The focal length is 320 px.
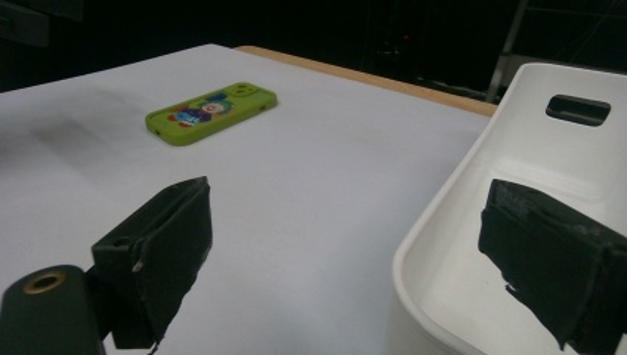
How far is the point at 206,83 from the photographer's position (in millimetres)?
474

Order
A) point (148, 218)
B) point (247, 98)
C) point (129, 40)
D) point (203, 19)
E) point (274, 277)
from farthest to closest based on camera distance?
point (203, 19) > point (129, 40) > point (247, 98) > point (274, 277) > point (148, 218)

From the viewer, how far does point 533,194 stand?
0.08 metres

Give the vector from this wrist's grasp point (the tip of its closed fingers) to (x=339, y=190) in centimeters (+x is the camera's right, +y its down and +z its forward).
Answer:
(1.4, 0.5, 16.5)

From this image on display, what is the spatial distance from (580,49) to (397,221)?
1.79m

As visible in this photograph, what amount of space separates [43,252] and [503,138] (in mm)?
378

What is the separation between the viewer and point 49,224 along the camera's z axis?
0.24 m

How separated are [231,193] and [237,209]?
0.02 m

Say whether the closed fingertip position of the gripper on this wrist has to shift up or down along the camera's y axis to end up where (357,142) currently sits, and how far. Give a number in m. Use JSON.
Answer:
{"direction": "up", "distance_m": 0.043}

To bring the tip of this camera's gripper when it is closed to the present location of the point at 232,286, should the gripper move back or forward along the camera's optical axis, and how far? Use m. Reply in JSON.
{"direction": "forward", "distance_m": 0.087}

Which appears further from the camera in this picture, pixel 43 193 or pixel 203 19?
pixel 203 19

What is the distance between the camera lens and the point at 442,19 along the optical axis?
1897 mm

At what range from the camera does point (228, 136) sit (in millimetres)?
349

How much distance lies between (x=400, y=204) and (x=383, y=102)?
0.21 m

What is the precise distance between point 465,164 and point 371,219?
0.12m

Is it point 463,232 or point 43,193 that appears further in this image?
point 43,193

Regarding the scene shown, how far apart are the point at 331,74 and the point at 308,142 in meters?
0.26

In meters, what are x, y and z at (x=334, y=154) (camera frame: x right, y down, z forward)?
(0.022, -0.022, 0.322)

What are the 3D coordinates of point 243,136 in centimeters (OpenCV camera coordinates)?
(-7.6, -4.3, 35.0)

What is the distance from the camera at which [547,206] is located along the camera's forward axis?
0.08 m

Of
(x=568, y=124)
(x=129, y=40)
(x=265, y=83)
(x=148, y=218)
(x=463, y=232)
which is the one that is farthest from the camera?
(x=129, y=40)

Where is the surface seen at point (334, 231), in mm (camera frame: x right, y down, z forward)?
(16, 41, 238)

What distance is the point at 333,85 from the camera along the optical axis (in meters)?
0.48

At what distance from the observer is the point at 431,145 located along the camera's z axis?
339mm

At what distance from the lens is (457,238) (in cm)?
22.9

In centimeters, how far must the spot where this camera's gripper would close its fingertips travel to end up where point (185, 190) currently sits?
5.1

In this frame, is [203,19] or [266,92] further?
[203,19]
